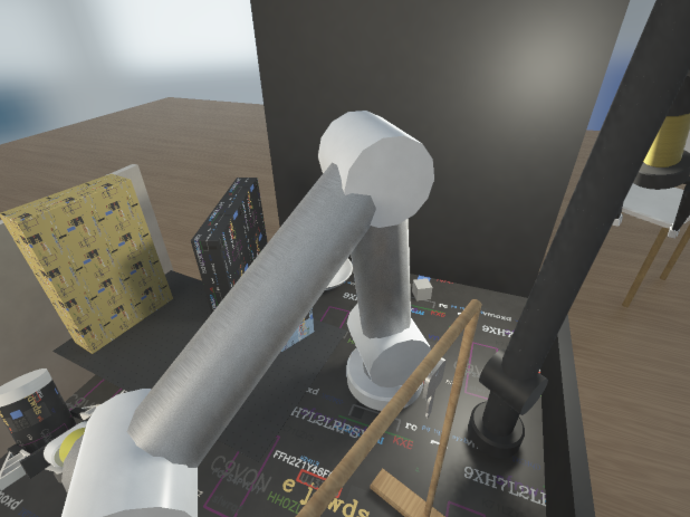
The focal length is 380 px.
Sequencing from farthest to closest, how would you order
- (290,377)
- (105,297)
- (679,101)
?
1. (105,297)
2. (290,377)
3. (679,101)

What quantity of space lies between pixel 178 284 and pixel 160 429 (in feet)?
2.141

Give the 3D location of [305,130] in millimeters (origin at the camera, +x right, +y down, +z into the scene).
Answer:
(-111, -357, 1053)

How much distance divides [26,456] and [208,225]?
1.436 feet

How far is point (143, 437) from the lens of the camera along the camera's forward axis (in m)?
0.329

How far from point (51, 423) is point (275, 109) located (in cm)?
86.1

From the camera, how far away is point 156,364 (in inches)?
28.49

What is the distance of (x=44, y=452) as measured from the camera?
0.439 m

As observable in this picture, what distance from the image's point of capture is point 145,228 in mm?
772

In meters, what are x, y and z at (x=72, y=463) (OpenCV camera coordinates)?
(-0.256, 0.193, 0.358)

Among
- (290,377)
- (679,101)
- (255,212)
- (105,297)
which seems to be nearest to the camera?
(679,101)

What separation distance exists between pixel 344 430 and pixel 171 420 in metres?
0.340

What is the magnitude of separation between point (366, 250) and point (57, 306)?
61.1 cm

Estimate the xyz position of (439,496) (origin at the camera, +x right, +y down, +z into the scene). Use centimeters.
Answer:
(13.0, 32.9, 52.4)

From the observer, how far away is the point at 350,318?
2.131 feet

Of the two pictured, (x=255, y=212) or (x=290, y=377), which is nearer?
(x=290, y=377)

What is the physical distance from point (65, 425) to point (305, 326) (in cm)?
39.6

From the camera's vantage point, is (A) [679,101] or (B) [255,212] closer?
(A) [679,101]

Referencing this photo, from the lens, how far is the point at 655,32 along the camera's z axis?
1.057ft

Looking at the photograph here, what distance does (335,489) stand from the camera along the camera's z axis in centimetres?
17.9

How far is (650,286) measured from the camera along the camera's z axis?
192.8cm

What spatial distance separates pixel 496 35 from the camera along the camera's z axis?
780 mm
